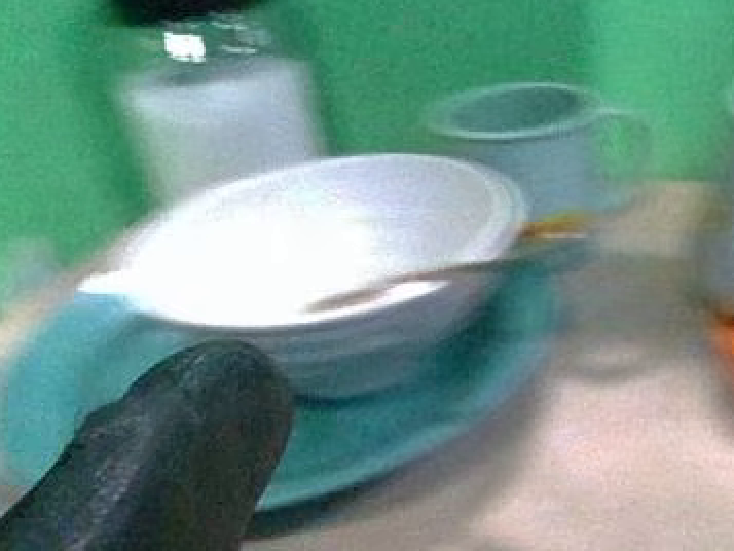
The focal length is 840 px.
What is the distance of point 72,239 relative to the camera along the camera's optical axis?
0.500 meters

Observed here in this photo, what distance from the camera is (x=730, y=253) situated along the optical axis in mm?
305

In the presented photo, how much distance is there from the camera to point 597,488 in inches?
11.07

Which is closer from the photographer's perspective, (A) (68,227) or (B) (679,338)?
(B) (679,338)

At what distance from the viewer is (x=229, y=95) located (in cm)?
47.3

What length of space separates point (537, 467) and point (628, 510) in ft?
0.124

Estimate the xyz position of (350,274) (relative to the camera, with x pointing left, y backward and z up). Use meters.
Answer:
(0.007, -0.384, 0.000)

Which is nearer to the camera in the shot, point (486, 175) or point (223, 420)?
point (223, 420)

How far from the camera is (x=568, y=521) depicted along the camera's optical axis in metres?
0.271

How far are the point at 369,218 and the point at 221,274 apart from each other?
7.2cm

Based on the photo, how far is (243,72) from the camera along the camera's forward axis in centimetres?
47.4

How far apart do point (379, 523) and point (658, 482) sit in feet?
0.322

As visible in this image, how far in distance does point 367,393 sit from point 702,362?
0.451 ft

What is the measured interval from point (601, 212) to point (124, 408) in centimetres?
36.3

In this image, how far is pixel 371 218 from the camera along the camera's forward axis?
0.390 meters

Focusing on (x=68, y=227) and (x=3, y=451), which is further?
(x=68, y=227)

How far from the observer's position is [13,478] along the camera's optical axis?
30.1 centimetres

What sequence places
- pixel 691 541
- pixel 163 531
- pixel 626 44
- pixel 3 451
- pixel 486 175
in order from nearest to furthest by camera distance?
pixel 163 531 < pixel 691 541 < pixel 3 451 < pixel 486 175 < pixel 626 44

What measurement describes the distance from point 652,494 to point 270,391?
0.697 ft

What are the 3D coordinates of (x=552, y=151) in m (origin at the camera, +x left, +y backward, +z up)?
(-0.083, -0.373, 0.056)

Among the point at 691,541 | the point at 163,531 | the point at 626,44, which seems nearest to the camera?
the point at 163,531

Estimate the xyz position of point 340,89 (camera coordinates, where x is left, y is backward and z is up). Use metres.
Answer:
(0.015, -0.539, 0.116)

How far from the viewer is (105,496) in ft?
0.218
